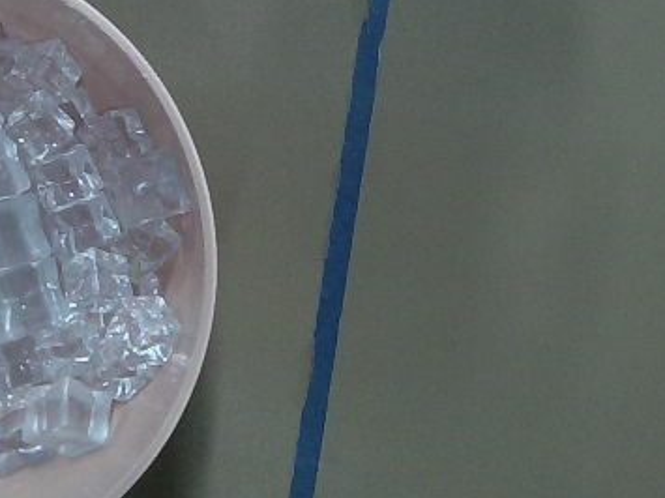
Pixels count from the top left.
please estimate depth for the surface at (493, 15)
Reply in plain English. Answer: The surface at (493, 15) sits about 357 mm away.
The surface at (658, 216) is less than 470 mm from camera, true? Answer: Yep.
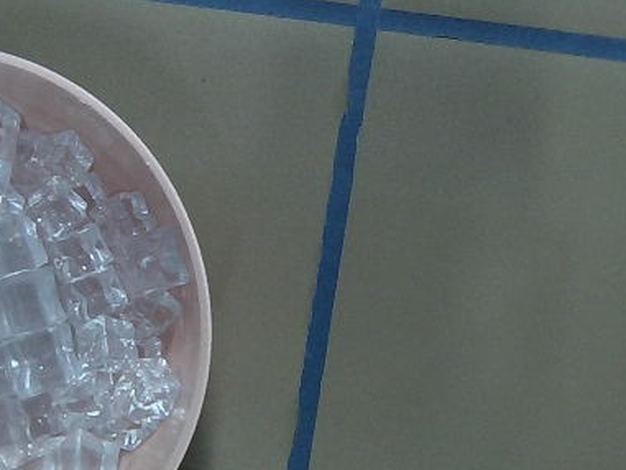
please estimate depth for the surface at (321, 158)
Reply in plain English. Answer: The surface at (321, 158) sits about 359 mm away.
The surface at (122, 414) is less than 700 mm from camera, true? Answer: Yep.
